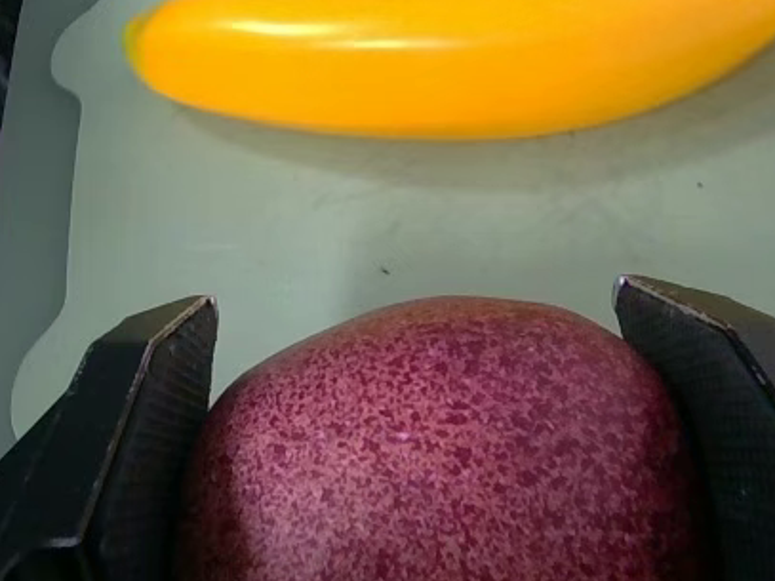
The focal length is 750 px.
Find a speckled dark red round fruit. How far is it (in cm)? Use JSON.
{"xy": [440, 511], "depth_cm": 6.5}
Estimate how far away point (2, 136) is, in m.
0.192
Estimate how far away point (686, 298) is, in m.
0.084
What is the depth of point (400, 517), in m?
0.065
